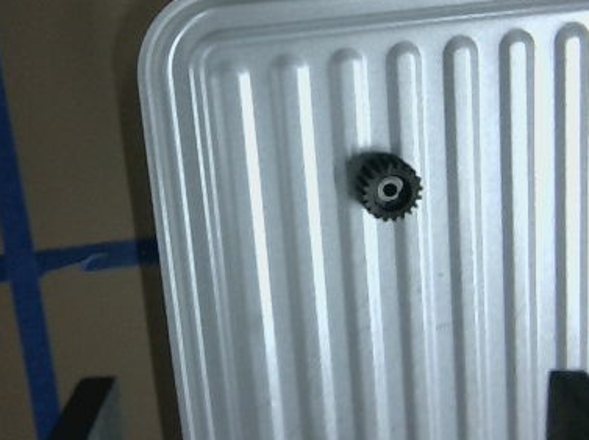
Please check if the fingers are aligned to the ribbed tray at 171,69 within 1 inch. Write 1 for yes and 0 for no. 0
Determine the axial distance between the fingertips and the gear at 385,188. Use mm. Approx. 95 millimeters.
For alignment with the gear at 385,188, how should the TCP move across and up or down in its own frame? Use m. Move 0.026 meters to the right and 0.028 meters up.
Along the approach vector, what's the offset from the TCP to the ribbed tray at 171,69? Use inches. 3.5 inches from the fingertips.
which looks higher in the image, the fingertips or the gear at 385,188 In the image, the gear at 385,188 appears higher than the fingertips.
